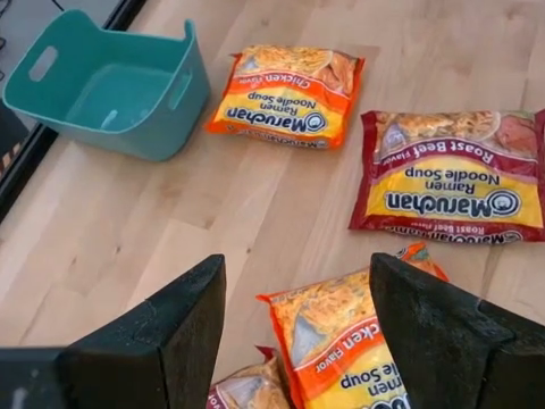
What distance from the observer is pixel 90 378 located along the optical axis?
0.038 meters

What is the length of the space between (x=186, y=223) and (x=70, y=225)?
0.447 feet

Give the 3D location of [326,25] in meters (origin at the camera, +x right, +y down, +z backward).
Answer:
(0.062, -0.207, -0.428)

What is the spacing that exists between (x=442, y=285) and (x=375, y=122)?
11.08 inches

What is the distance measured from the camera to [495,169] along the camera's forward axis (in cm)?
28.4

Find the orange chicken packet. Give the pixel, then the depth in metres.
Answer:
(349, 342), 0.253 metres

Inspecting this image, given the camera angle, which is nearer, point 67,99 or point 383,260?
point 383,260

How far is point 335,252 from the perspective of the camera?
0.315 m

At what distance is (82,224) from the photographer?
38.7 cm

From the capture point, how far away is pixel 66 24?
1.373ft

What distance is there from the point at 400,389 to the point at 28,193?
43.4cm

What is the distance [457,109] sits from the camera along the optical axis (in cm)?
34.6

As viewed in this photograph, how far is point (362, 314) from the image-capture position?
0.843ft

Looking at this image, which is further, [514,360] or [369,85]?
[369,85]

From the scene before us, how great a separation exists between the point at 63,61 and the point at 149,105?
0.376ft

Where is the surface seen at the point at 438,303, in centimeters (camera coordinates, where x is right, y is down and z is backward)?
(3.2, 1.9, -7.2)

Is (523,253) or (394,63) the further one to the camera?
(394,63)

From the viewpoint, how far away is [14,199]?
42.2 centimetres
